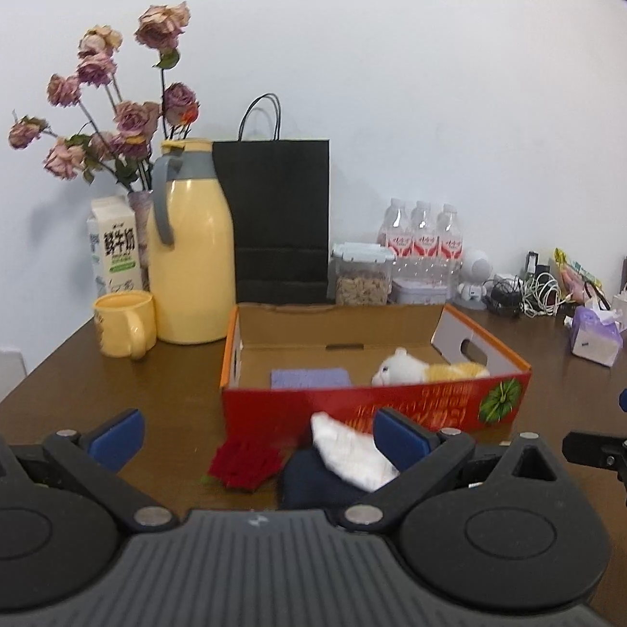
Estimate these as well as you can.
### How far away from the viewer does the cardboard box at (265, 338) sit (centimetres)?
Roughly 53.0cm.

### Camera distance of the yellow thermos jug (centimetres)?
It's about 50.0cm away.

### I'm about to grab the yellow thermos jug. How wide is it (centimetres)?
It's about 13.2cm across.

